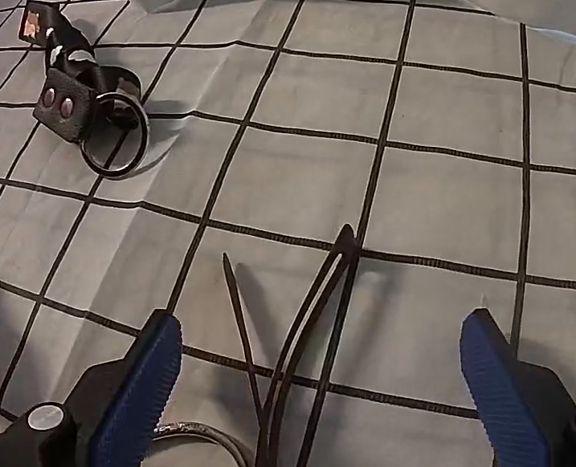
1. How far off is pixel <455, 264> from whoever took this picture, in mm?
Approximately 129mm
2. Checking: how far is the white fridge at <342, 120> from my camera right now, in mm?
No white fridge in view
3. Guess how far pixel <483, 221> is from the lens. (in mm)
Approximately 133mm
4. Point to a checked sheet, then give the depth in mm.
<480, 156>, 143mm
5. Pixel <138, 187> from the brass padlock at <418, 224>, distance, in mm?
Not in this picture
